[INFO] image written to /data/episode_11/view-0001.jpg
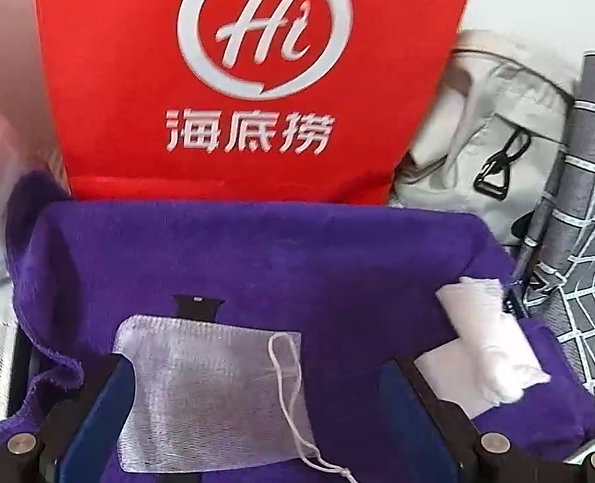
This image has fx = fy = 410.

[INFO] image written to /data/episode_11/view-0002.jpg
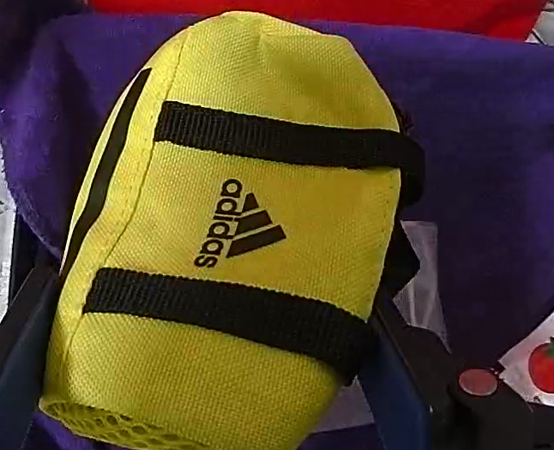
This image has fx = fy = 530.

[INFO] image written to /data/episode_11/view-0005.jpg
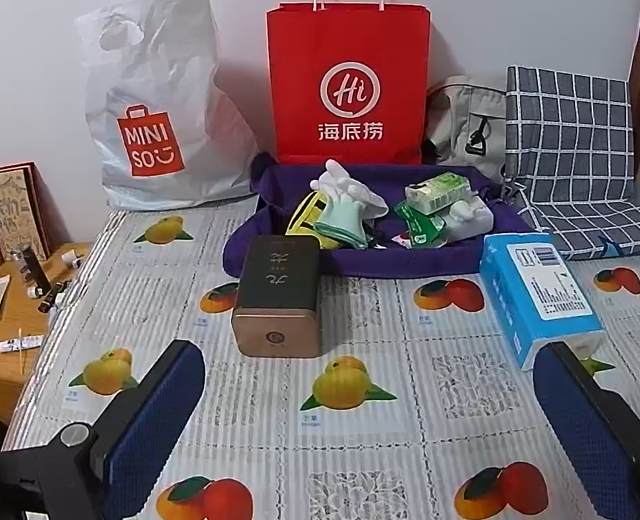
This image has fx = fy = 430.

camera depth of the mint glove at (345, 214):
0.531 metres
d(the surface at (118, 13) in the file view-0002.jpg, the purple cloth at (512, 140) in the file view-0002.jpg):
0.201 metres
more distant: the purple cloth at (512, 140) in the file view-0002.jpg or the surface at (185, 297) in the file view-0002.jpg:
The purple cloth at (512, 140) in the file view-0002.jpg
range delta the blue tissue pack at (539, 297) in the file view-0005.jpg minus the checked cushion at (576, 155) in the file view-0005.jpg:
-0.182 metres
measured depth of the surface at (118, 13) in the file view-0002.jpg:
0.199 metres
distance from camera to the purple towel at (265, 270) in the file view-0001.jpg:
0.272 metres
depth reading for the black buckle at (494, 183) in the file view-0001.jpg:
0.306 metres
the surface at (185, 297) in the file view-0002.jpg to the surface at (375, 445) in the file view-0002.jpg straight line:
0.127 metres
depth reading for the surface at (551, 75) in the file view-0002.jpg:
0.250 metres
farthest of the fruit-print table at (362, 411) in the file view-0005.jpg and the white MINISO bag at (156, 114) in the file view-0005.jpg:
The white MINISO bag
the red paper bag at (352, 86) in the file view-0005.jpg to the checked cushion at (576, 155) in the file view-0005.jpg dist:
0.372 metres
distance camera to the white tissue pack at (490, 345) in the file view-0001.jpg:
0.223 metres
